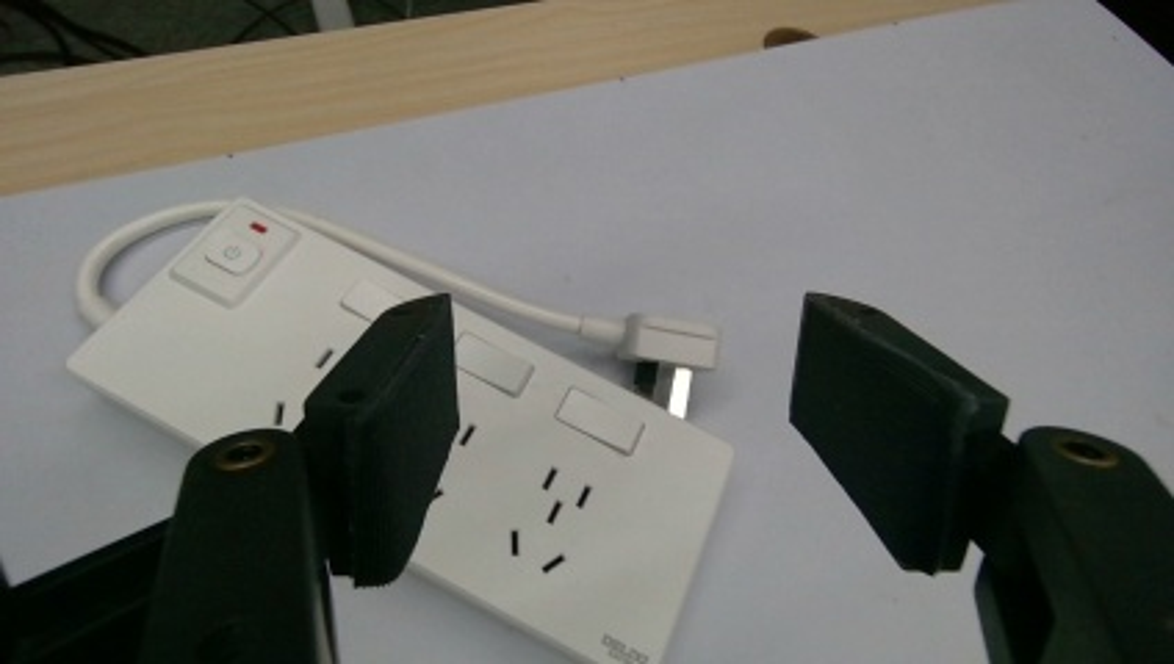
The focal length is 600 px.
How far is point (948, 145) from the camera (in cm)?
34.3
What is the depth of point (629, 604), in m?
0.186
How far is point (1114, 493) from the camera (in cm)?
6.4
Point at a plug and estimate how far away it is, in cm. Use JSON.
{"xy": [671, 347], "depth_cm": 21.9}
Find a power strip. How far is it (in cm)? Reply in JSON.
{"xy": [571, 510], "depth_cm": 19.6}
